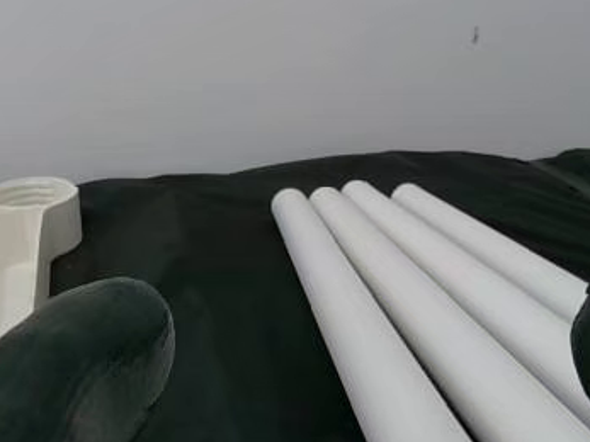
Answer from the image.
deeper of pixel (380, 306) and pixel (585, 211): pixel (585, 211)
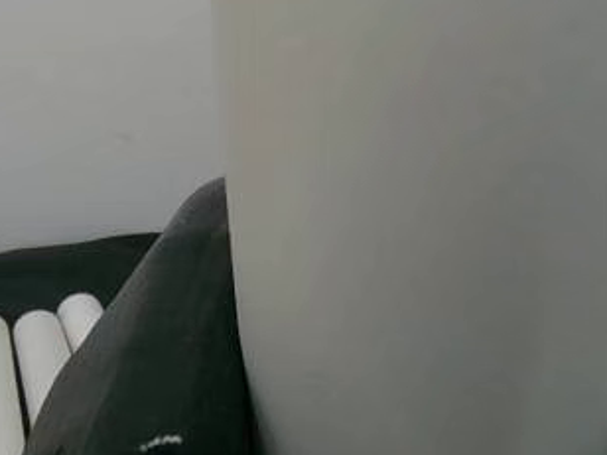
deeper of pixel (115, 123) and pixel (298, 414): pixel (115, 123)
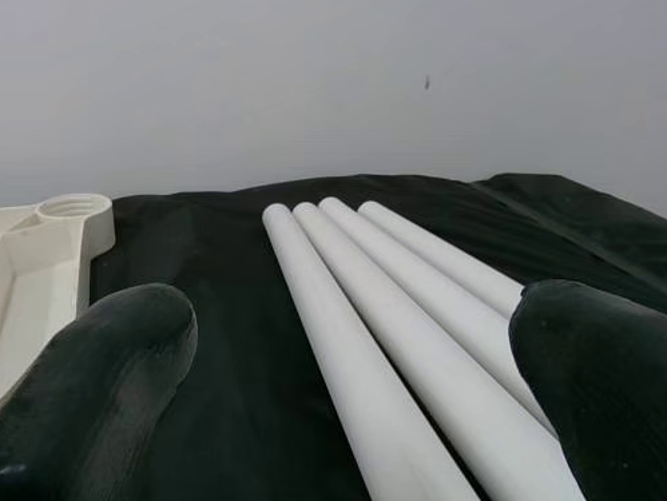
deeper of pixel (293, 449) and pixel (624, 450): pixel (293, 449)
